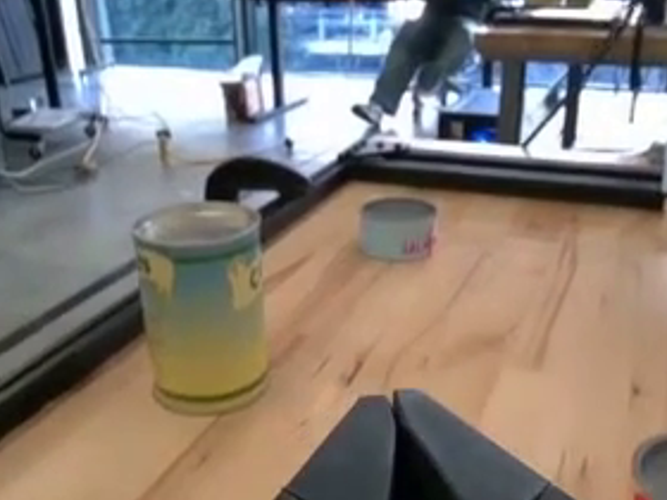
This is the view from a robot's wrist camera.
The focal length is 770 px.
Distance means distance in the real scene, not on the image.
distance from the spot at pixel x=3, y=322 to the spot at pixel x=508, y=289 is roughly 7.1 ft
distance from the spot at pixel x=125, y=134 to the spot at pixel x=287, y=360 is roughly 14.1 ft
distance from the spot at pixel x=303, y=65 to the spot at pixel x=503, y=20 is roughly 9.8 ft
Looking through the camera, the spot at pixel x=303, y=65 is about 16.3 ft away.
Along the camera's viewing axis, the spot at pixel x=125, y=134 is 14.9 ft out.
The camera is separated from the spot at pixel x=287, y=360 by 1.5 ft.
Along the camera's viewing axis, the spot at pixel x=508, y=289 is 1.8 ft out.
